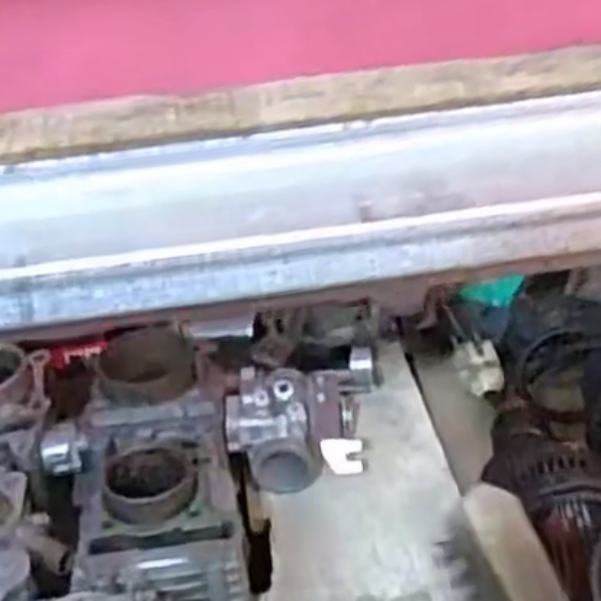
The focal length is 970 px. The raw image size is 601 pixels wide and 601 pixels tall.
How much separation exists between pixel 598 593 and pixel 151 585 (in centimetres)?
24.5

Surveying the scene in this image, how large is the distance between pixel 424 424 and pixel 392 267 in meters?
0.50

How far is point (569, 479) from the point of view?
0.58 metres

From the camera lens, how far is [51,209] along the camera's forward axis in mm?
244

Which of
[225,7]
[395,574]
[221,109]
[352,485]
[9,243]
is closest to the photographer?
[9,243]

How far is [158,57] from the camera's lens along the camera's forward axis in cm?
89.1

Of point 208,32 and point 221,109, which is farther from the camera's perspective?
point 208,32

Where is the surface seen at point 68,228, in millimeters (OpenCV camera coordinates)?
(-58, -18, 242)

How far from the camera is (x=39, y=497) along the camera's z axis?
2.166 feet

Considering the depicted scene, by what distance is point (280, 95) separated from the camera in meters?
0.27

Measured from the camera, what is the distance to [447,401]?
0.76 m

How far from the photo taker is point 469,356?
29.88 inches

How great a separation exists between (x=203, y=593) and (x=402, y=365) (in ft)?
1.03

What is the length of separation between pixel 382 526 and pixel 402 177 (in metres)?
0.45

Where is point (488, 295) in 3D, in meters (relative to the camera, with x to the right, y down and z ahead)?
(0.161, -0.004, 0.832)

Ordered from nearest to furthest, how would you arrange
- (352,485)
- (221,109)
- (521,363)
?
(221,109)
(352,485)
(521,363)

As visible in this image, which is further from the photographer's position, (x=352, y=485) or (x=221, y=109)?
(x=352, y=485)

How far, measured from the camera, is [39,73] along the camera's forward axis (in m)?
0.86

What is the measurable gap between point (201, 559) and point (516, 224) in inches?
14.81

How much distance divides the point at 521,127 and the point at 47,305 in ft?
0.43

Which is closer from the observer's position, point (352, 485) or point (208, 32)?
point (352, 485)

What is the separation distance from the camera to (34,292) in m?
0.24

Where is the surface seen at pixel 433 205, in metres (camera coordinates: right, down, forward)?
(0.033, -0.024, 0.245)
